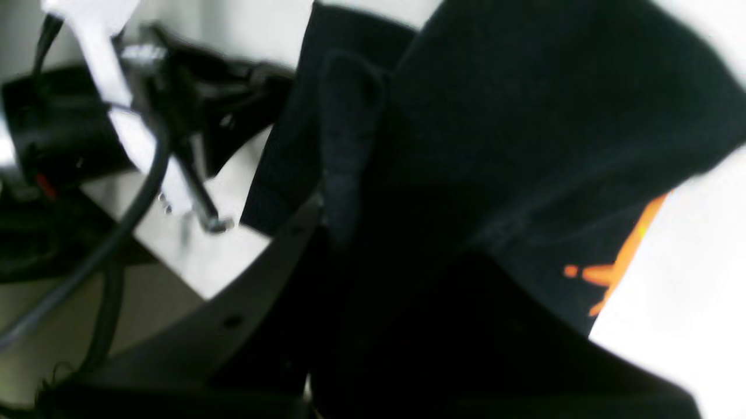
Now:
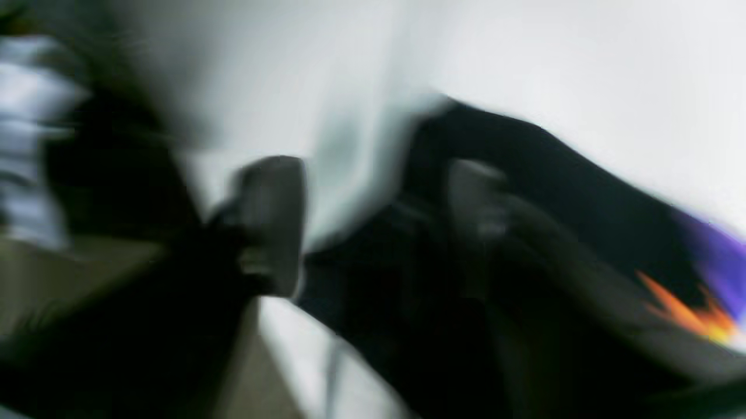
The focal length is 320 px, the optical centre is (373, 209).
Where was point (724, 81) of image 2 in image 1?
out of view
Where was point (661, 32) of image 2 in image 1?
out of view
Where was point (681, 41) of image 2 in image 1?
out of view
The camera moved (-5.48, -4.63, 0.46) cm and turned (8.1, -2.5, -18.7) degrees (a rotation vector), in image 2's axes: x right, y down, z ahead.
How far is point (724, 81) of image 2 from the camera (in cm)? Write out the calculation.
Same point in image 1: out of view, so can't triangulate
Estimated depth ≈ 17.7 cm
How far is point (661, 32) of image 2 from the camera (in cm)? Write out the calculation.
Same point in image 1: out of view, so can't triangulate
Estimated depth ≈ 19.2 cm
